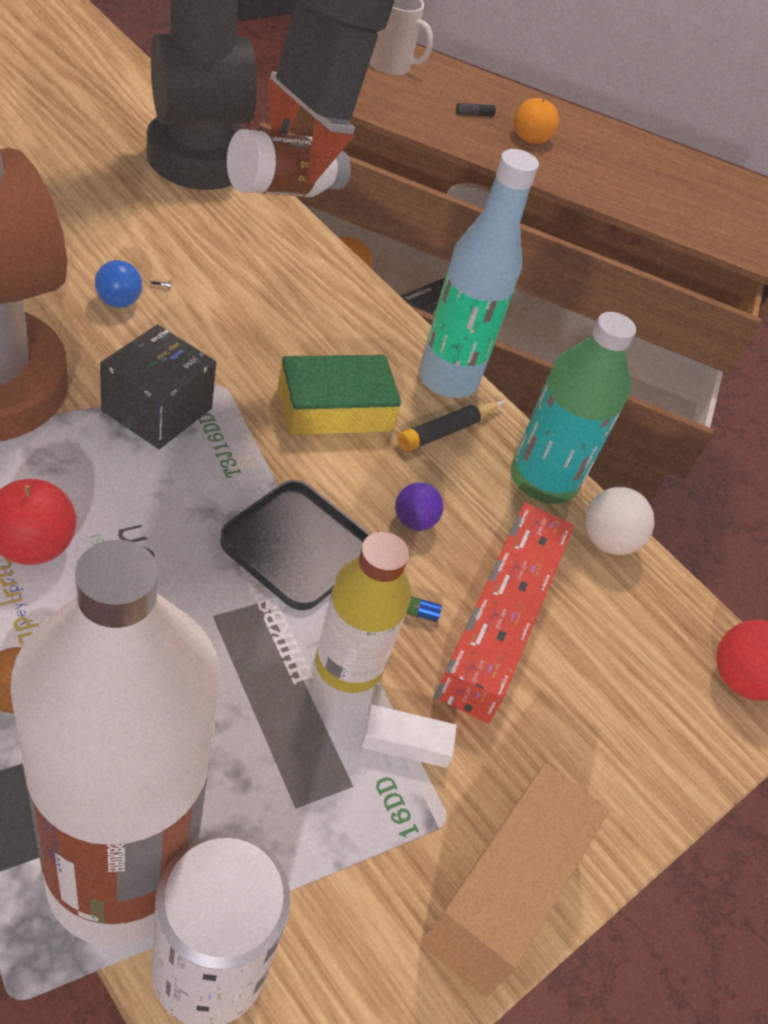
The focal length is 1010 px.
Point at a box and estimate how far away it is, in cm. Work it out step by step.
Position in the image: (516, 881)
Endpoints: (456, 973), (581, 788)
Size in pixels = √((581 - 456)² + (973 - 788)²) = 223 px
Physical size ≈ 13.5 cm
Distance from the camera = focal length · physical size / size in pixels = 1010 · 13.5 / 223 = 61.1 cm
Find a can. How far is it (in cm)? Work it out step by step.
Position in the image: (217, 927)
Endpoints: (154, 925), (281, 933)
Size in pixels = √((281 - 154)² + (933 - 925)²) = 127 px
Physical size ≈ 6.1 cm
Distance from the camera = focal length · physical size / size in pixels = 1010 · 6.1 / 127 = 48.5 cm
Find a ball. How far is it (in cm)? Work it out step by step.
Position in the image: (118, 283)
Endpoints: (101, 266), (135, 301)
Size in pixels = √((135 - 101)² + (301 - 266)²) = 49 px
Physical size ≈ 4.2 cm
Distance from the camera = focal length · physical size / size in pixels = 1010 · 4.2 / 49 = 86.6 cm
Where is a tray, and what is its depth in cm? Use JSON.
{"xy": [293, 543], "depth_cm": 79.3}
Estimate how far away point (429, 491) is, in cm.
80.7
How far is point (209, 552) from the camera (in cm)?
77.5
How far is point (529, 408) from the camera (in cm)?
156.9
